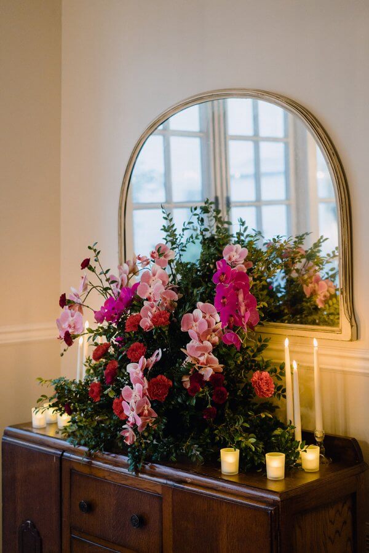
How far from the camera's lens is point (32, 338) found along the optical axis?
8.84 ft

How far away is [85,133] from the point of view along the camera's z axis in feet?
8.84

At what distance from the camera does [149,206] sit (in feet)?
7.84

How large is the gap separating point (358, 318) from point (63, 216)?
1513 mm

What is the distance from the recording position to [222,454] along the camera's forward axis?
166 centimetres

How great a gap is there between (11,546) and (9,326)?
0.86m

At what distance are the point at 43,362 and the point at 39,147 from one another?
953mm

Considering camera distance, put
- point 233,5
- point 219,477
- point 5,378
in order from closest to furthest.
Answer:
point 219,477
point 233,5
point 5,378

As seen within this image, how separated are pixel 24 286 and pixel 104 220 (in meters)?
0.46

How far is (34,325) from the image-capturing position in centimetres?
271

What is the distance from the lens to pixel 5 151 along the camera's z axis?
2621 millimetres

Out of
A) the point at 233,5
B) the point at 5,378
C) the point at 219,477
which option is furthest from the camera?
the point at 5,378

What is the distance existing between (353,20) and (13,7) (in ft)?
5.09

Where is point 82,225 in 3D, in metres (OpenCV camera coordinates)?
(-0.45, -0.22, 2.71)

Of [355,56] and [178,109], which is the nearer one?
[355,56]

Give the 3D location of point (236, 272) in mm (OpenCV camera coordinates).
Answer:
(142, -11, 1693)

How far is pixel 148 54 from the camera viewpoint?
2.42 meters

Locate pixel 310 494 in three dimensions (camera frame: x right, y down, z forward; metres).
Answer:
(0.32, 0.55, 1.56)

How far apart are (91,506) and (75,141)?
5.13 ft

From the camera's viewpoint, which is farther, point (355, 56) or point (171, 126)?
point (171, 126)

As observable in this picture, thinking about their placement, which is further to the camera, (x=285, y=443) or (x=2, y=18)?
(x=2, y=18)

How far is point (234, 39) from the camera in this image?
6.96 feet

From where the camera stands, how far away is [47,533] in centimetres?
208
